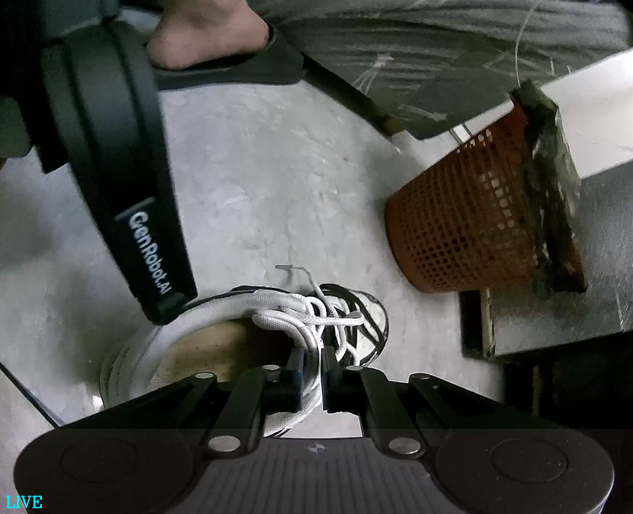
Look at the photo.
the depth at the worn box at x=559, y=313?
38.0 cm
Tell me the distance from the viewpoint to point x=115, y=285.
20.9 cm
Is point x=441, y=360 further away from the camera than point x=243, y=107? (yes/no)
yes
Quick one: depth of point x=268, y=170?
34.7 cm
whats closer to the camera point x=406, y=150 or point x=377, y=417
point x=377, y=417
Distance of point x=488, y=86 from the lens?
37.4 cm
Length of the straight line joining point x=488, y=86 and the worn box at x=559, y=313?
38.6 cm
